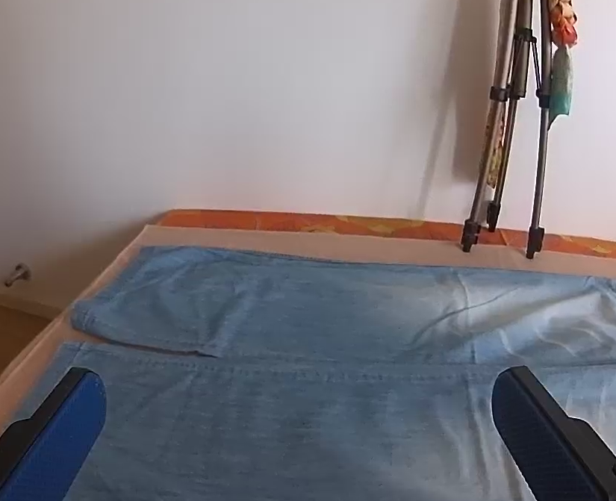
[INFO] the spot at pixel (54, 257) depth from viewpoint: 38.3 inches
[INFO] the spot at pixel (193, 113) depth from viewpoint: 29.4 inches
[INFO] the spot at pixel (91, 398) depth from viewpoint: 3.8 inches
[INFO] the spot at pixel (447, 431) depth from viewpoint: 14.5 inches
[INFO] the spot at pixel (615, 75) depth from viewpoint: 23.3 inches
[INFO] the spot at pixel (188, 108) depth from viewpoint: 29.3 inches
